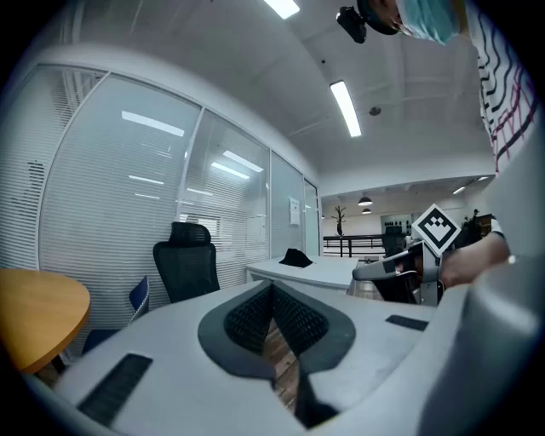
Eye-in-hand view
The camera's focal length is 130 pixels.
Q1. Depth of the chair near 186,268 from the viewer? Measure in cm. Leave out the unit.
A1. 76

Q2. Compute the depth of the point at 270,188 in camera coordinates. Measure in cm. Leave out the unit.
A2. 177

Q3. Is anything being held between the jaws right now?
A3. No, the gap between the jaws looks empty.

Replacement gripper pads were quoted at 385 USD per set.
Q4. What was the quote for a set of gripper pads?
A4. The quote was 385 USD per set.

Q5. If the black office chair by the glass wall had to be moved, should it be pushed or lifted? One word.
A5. Pushed

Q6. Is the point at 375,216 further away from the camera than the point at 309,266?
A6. Yes.

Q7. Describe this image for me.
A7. A fisheye view of a bright office with white desks, a black mesh chair by a glass wall with blinds, a round wooden table, and a masked person at the right next to a device with a black and white square marker.

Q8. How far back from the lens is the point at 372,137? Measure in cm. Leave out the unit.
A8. 228

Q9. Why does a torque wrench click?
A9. It clicks to tell the user that the set torque has been reached.

